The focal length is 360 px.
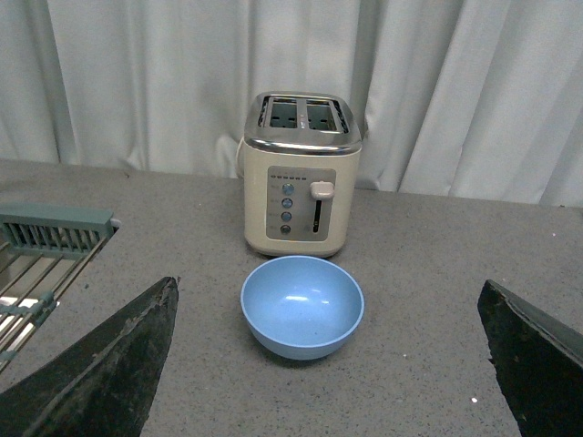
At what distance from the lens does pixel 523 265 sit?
563 mm

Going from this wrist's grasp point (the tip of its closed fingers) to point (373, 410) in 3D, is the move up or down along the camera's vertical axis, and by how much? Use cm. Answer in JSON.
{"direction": "down", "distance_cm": 16.2}

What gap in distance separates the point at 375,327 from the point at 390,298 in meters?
0.06

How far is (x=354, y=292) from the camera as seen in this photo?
1.364 feet

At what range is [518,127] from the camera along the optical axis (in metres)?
0.64

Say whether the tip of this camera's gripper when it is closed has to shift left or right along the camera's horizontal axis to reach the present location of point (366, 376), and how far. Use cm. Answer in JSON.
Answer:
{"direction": "right", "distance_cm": 6.9}

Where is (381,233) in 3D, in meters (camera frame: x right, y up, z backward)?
(0.151, -0.016, -0.610)

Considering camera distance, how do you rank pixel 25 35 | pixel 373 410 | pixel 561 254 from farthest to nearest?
pixel 25 35
pixel 561 254
pixel 373 410

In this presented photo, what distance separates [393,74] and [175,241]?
441 mm

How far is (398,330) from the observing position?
1.434ft

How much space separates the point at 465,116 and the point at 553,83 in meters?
0.14

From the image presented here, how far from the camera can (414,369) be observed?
391 mm

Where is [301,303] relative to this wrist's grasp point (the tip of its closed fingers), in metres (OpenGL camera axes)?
(0.003, -0.082, -0.357)

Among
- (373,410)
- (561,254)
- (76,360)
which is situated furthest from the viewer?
(561,254)

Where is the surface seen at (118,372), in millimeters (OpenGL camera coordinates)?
(-34, -29, -71)

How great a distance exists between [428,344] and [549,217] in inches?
18.13

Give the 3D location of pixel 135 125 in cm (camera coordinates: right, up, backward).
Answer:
(-31.2, 19.8, -72.4)

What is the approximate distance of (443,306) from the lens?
0.48 metres

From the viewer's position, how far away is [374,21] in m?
0.58

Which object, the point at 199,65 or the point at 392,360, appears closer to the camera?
the point at 392,360

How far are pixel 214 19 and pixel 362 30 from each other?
0.24 m

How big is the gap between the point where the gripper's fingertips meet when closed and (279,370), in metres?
0.31

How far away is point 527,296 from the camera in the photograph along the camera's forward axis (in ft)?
1.65

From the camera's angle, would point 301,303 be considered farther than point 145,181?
No

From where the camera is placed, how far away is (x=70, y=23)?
0.60 metres

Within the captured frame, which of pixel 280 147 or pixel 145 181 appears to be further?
pixel 145 181

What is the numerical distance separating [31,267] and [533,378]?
0.67m
